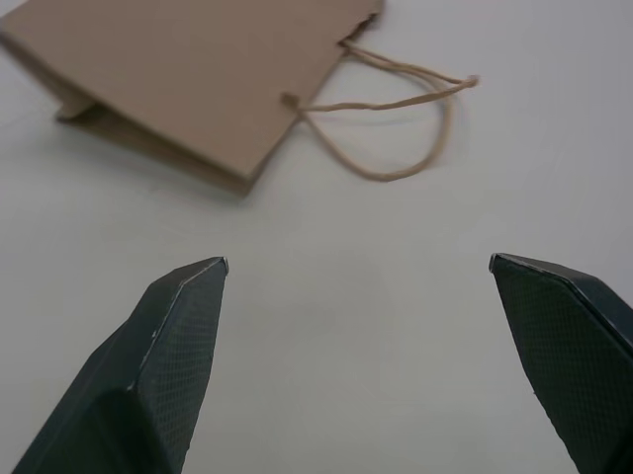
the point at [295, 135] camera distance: 8.6 inches.
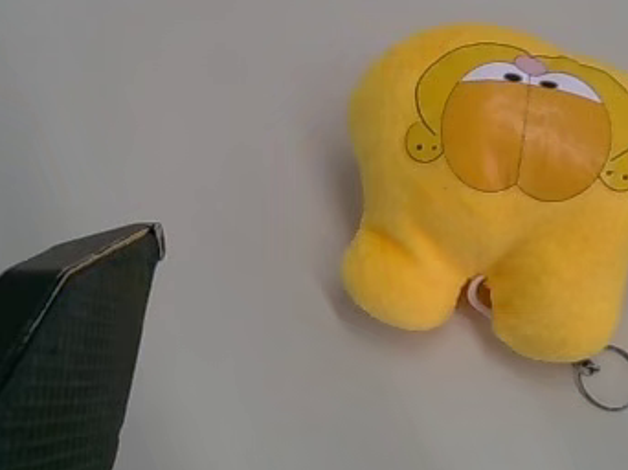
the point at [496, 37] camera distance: 8.0 inches.
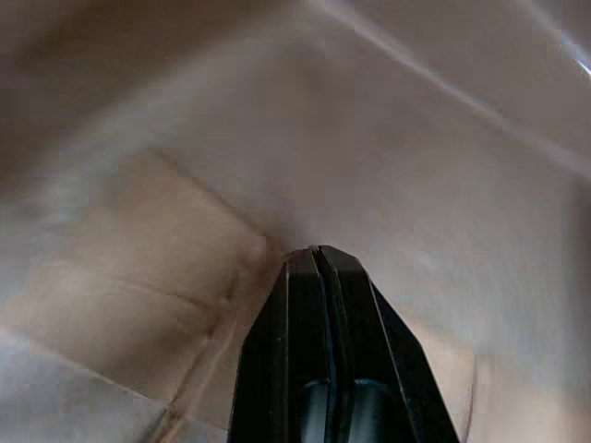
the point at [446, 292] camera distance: 4.4 inches.
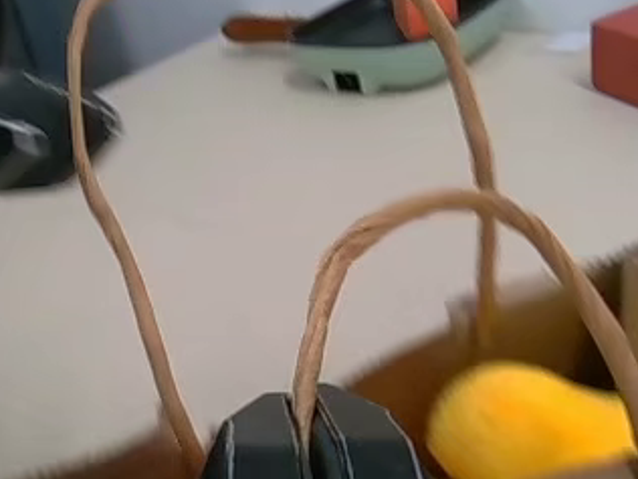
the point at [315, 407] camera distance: 3.4 inches.
